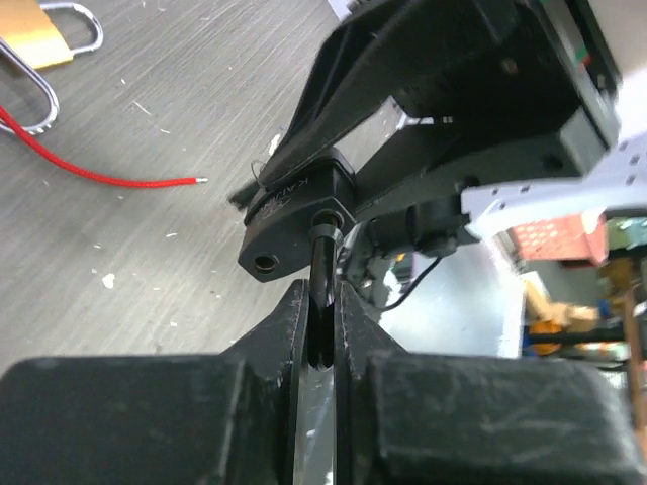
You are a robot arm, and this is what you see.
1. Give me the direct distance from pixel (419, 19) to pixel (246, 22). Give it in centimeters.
41.1 cm
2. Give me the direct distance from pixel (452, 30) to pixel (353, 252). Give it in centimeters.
40.7 cm
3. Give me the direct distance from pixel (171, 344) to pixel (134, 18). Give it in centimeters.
29.3 cm
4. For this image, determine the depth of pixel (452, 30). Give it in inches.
4.4 in
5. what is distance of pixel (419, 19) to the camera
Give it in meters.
0.113 m
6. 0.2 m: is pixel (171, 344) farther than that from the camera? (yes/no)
Yes
